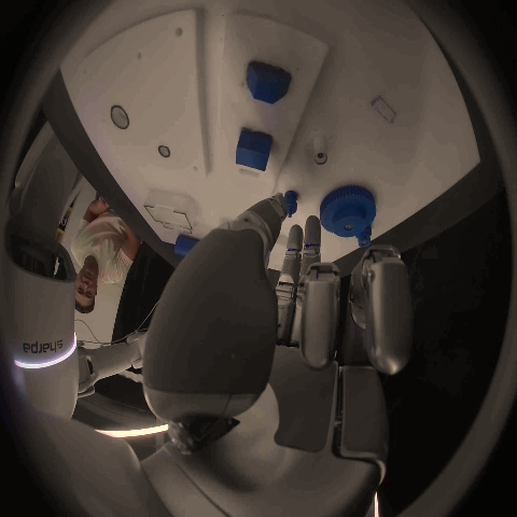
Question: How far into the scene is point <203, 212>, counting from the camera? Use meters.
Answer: That's 0.194 m.

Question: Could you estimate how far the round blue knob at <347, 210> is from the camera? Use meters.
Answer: Its depth is about 0.121 m.

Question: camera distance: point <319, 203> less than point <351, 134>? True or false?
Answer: false

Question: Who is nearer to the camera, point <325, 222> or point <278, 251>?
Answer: Point <325, 222> is in front.

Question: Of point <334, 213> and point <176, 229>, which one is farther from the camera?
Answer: Point <176, 229> is further.

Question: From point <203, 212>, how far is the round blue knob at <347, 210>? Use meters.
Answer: Roughly 0.178 m.

